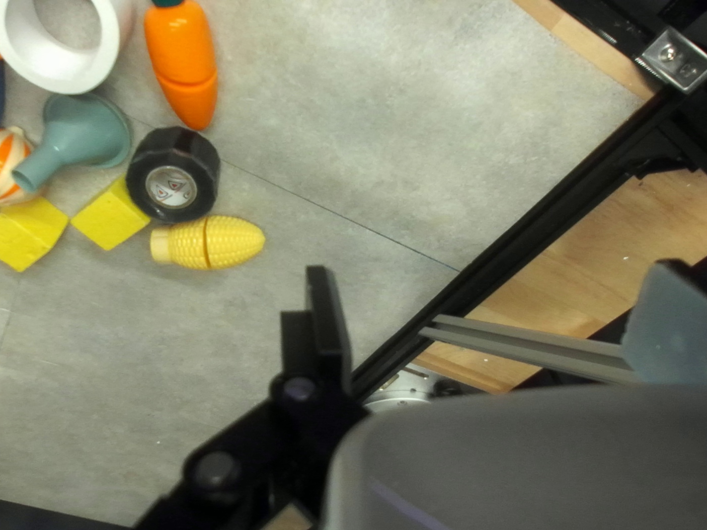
object width the toy corn (inches) = 1.4
object length the toy corn (inches) = 3.1
farther from viewpoint the black wheel vs the carrot = black wheel
depth reading for the toy corn (inches) = 14.3
